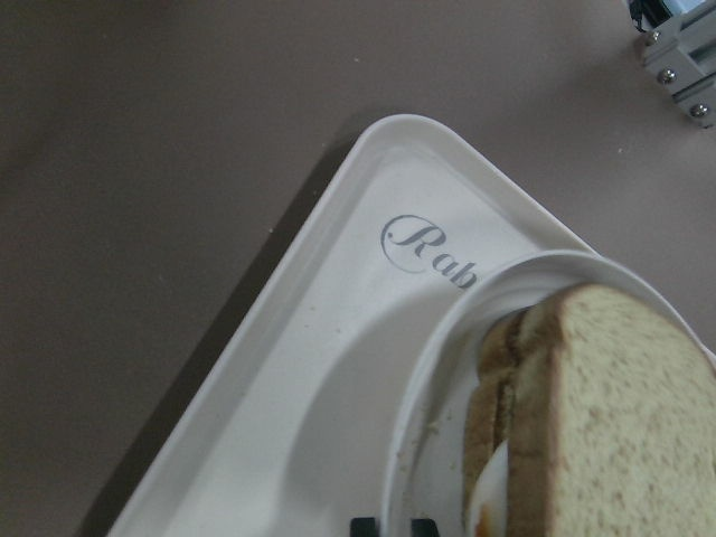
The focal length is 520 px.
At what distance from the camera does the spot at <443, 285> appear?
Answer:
The range from the camera to the spot at <443, 285> is 0.217 m.
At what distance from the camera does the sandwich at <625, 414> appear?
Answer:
The range from the camera to the sandwich at <625, 414> is 0.163 m.
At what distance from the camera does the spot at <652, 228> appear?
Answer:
The range from the camera to the spot at <652, 228> is 0.291 m.
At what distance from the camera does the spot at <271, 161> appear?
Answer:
The range from the camera to the spot at <271, 161> is 0.197 m.
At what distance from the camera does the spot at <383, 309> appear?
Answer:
The range from the camera to the spot at <383, 309> is 0.202 m.
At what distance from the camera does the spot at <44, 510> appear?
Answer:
The range from the camera to the spot at <44, 510> is 0.142 m.
